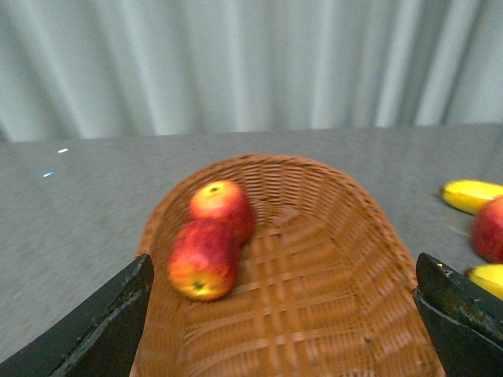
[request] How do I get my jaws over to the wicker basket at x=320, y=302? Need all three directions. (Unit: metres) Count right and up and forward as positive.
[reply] (+0.049, -0.143, +0.105)
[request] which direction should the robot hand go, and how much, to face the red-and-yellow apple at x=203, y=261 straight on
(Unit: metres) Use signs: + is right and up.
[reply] (-0.046, -0.099)
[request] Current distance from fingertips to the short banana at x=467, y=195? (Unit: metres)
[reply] 0.326
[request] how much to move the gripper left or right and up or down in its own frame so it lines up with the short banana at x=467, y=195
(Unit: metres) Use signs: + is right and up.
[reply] (+0.225, -0.102)
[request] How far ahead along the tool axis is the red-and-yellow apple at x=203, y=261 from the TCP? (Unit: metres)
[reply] 0.108
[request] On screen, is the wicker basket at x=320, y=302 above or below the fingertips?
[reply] below
